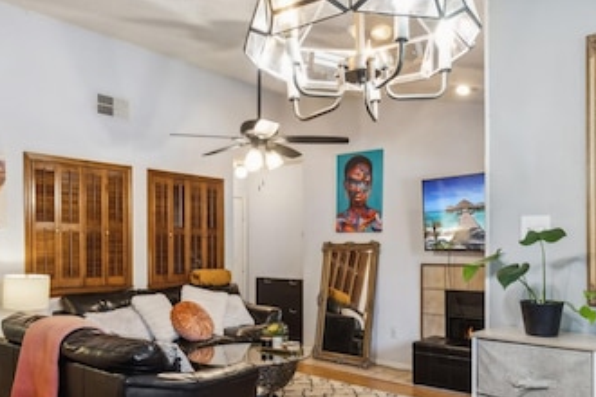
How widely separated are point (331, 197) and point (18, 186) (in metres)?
3.46

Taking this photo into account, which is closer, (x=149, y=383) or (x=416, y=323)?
(x=149, y=383)

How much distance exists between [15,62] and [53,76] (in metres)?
0.32

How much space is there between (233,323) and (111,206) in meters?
1.63

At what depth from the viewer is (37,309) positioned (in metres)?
4.09

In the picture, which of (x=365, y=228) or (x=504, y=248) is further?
(x=365, y=228)

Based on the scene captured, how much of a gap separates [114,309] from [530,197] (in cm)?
344

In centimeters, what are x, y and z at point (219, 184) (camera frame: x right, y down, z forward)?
(-92, -13, 615)

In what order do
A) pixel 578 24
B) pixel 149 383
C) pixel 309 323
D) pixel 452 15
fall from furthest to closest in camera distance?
pixel 309 323 → pixel 578 24 → pixel 149 383 → pixel 452 15

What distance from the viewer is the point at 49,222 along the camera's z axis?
14.9ft

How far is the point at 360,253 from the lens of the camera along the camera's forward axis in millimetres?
6070

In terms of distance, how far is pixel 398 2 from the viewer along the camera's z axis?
1316 mm

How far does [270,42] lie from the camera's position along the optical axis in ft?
5.56

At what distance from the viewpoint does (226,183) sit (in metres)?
6.27

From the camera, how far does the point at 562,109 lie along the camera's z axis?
303 cm

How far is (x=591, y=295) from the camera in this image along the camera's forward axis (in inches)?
108

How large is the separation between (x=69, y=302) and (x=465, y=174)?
3943mm

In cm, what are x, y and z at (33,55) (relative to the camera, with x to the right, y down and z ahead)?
(-223, -119, 454)

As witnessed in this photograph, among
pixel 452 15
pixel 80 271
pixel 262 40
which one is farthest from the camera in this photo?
pixel 80 271

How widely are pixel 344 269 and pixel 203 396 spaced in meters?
3.82

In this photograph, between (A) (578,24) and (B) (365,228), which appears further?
(B) (365,228)

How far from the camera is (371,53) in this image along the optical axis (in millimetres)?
1703

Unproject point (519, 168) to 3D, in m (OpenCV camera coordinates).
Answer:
(1.30, -0.16, 3.16)
